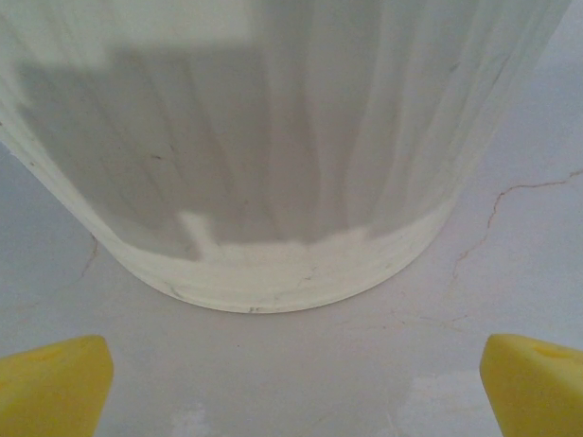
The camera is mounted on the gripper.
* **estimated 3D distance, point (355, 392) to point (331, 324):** 2.8 centimetres
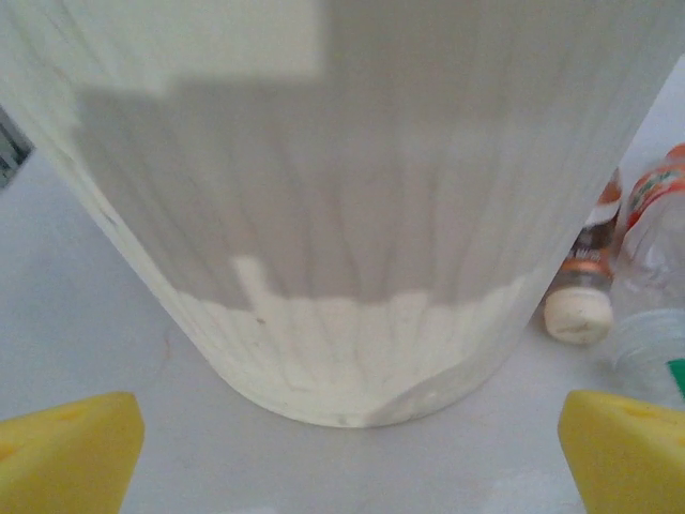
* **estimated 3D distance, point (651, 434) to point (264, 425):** 17.6 centimetres
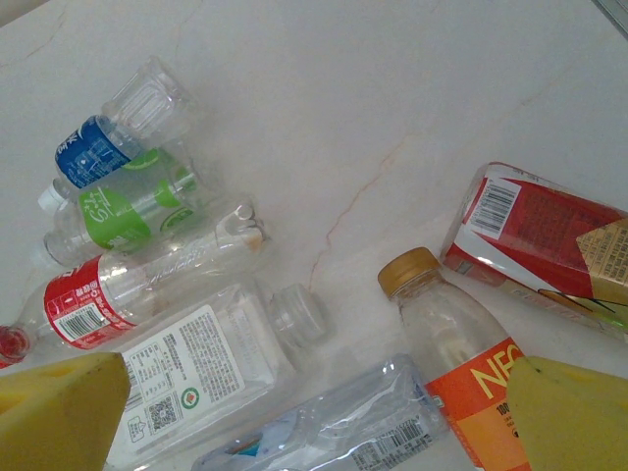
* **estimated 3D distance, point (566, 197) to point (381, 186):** 12.8 centimetres
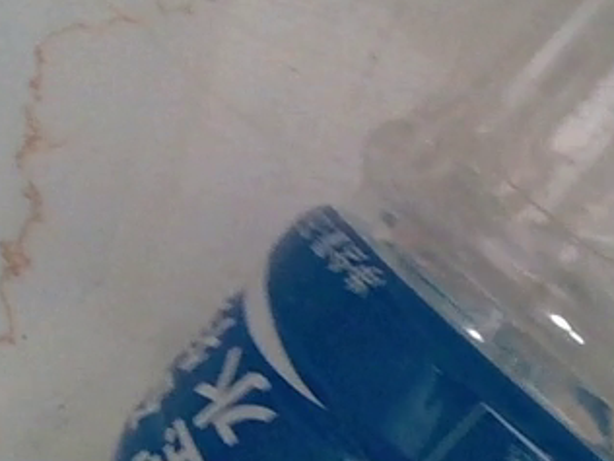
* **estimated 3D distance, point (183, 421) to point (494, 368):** 3.7 centimetres
